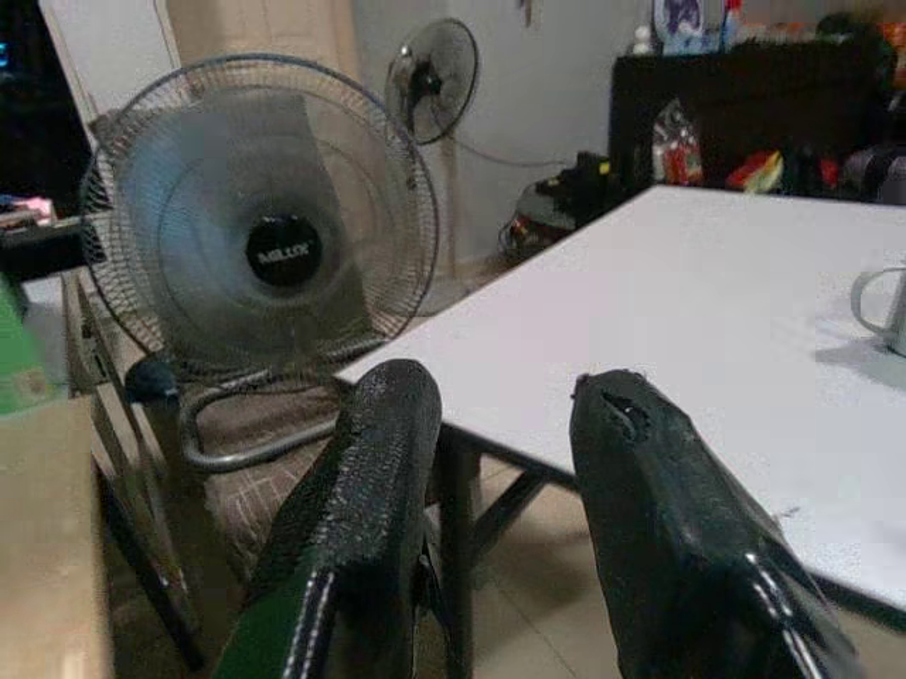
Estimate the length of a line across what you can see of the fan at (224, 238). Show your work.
True size ~ 43.7 cm
Edges: (110, 310), (402, 129)
Size in the image = sqrt((402 - 110)**2 + (310 - 129)**2) = 344 px
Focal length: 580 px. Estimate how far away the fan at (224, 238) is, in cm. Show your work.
Distance from the camera = focal length * true size / size in the image = 580 * 43.7 / 344 = 73.7 cm
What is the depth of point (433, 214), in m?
0.827
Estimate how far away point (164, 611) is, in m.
0.788
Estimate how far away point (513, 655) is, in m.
0.869
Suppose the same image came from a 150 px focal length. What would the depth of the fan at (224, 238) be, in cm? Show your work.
Distance from the camera = focal length * true size / size in the image = 150 * 43.7 / 344 = 19.1 cm
